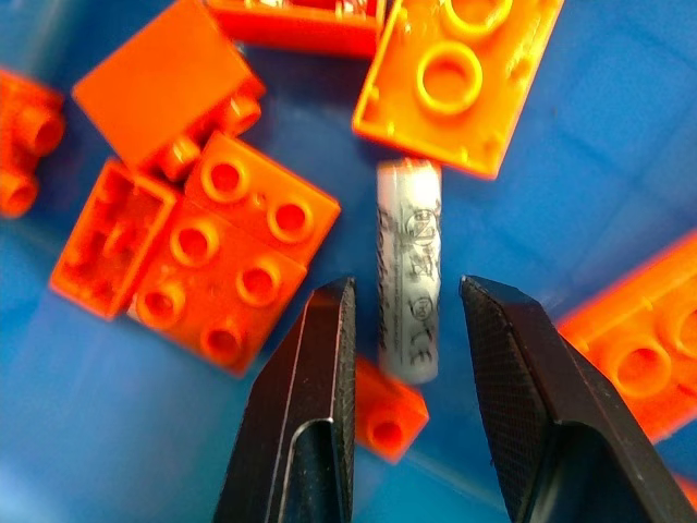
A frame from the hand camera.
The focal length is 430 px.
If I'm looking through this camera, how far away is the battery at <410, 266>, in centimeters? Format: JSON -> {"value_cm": 9.4}
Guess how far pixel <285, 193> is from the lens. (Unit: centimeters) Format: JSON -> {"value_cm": 9.1}
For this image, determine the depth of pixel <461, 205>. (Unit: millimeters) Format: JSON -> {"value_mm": 102}
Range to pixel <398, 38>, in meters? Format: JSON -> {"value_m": 0.084}
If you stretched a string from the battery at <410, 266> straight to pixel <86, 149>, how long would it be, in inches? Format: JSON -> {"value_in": 3.2}
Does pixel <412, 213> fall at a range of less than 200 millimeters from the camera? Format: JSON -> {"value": true}
